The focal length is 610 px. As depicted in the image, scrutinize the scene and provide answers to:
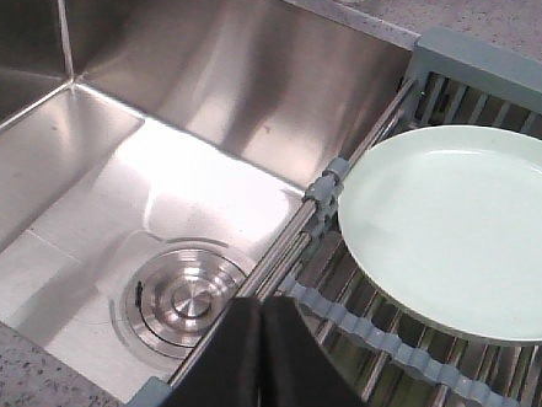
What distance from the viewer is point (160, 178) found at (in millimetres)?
605

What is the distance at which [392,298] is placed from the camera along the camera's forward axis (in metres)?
0.333

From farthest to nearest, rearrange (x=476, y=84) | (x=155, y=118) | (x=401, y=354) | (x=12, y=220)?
(x=155, y=118) → (x=12, y=220) → (x=476, y=84) → (x=401, y=354)

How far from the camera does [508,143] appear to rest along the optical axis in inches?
16.38

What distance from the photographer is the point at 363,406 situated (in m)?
0.080

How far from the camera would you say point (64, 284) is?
50.5 centimetres

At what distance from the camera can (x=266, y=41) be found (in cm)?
52.4

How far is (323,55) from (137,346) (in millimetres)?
280

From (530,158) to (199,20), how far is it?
0.309m

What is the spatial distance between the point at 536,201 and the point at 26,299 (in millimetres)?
387

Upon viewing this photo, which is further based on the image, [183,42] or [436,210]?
[183,42]

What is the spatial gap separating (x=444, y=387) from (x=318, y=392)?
0.269m

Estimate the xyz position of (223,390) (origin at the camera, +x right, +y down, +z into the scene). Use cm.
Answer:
(-0.6, 2.5, 8.2)

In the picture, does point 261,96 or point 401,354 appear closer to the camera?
point 401,354

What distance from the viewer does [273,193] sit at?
0.607 meters

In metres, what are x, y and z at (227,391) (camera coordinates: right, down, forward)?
(-0.006, 0.025, 0.082)

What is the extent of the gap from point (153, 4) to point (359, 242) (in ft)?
1.099

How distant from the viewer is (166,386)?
240 mm

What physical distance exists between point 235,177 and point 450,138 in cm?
25.3

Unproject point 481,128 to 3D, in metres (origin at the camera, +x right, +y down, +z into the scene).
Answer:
(0.145, -0.052, 0.420)

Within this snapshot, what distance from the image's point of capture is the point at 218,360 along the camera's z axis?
0.294 feet

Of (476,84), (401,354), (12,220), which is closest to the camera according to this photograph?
(401,354)
